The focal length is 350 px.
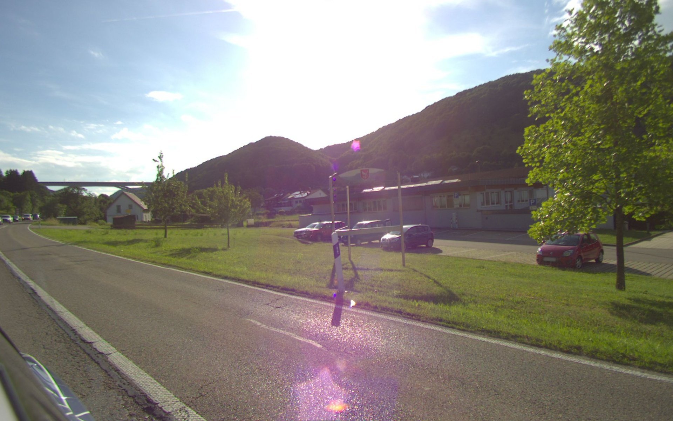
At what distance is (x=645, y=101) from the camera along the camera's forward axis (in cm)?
757

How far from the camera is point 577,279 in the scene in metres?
11.2

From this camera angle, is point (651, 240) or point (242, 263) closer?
point (242, 263)

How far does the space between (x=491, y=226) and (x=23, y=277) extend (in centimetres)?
3474

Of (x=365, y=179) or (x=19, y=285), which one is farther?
(x=365, y=179)

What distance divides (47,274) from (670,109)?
15.4 m

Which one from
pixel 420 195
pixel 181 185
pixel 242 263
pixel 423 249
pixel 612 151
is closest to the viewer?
pixel 612 151

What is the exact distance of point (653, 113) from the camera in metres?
8.41

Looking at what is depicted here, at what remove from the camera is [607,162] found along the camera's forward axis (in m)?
7.74

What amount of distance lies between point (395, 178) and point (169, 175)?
23115 mm

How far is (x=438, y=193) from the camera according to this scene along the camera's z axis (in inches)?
1532

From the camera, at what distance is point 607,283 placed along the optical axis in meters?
10.4

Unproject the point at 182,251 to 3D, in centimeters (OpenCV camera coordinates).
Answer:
(-766, 208, 1795)

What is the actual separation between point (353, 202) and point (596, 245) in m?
36.0

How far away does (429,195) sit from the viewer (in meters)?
40.0

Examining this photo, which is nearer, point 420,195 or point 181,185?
point 181,185

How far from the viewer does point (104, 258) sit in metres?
12.8

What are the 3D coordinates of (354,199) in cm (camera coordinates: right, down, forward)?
(332, -137, 5103)

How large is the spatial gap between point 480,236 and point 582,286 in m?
23.1

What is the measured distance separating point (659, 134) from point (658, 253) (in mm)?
15069

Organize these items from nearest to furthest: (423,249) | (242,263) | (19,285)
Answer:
(19,285)
(242,263)
(423,249)

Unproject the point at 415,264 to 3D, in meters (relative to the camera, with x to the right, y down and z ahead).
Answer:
(3.71, 2.33, 15.39)

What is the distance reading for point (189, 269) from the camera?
9643mm
